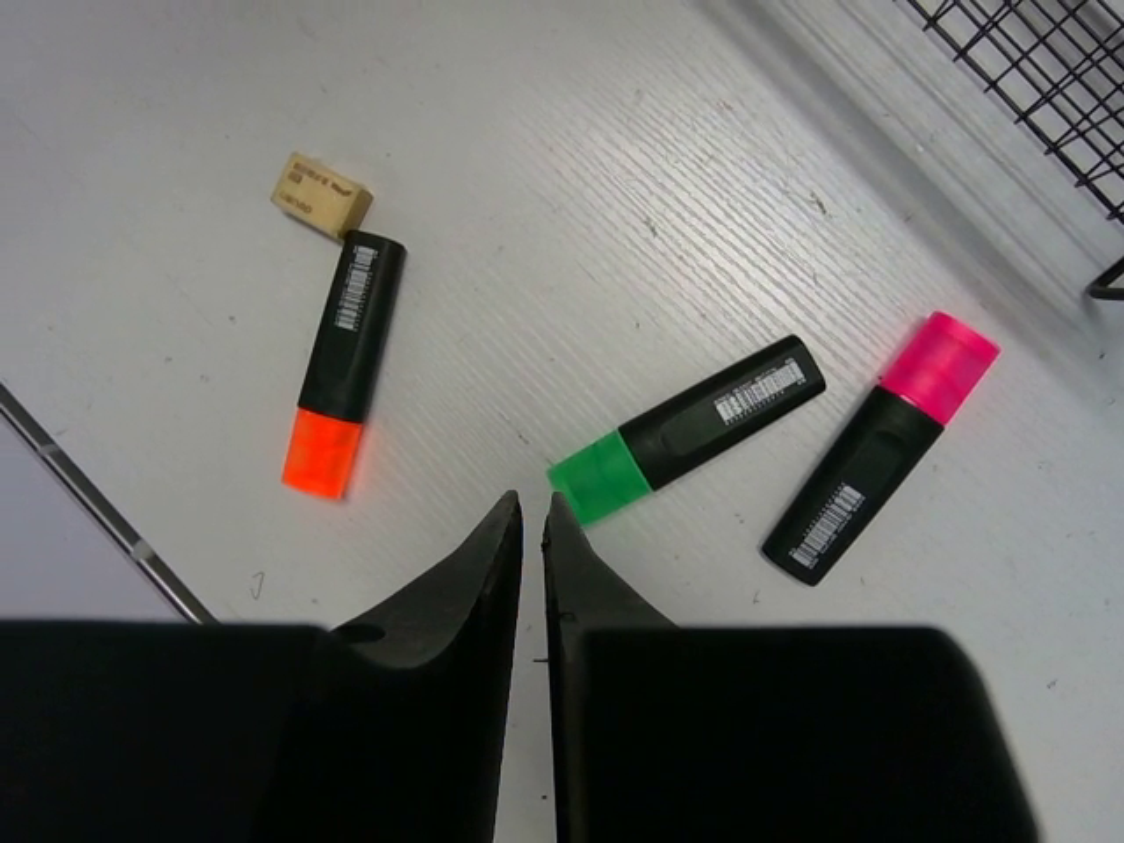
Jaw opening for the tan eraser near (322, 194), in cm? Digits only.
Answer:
2.3
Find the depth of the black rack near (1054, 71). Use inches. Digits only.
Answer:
9.2
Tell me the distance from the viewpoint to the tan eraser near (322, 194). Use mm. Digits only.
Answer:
267
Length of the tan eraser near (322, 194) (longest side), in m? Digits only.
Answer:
0.036
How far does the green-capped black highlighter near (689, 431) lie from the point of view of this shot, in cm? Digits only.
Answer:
24.9
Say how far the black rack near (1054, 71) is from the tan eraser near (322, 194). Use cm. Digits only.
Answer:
26.7
